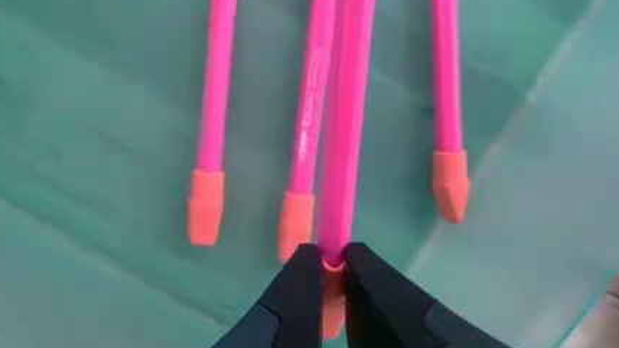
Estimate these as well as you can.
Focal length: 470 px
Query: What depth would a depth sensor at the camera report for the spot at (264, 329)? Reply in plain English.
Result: Measured from the camera, the spot at (264, 329) is 6.6 centimeters away.
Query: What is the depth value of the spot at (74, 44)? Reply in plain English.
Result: The estimated depth of the spot at (74, 44) from the camera is 14.7 centimeters.
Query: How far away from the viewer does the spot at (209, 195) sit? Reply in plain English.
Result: The spot at (209, 195) has a depth from the camera of 15.1 centimeters.
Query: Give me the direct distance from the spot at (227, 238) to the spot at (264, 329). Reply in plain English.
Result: In the real scene, the spot at (227, 238) and the spot at (264, 329) are separated by 9.8 centimeters, point to point.
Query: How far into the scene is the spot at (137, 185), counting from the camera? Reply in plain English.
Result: Relative to the camera, the spot at (137, 185) sits at a depth of 15.6 centimeters.
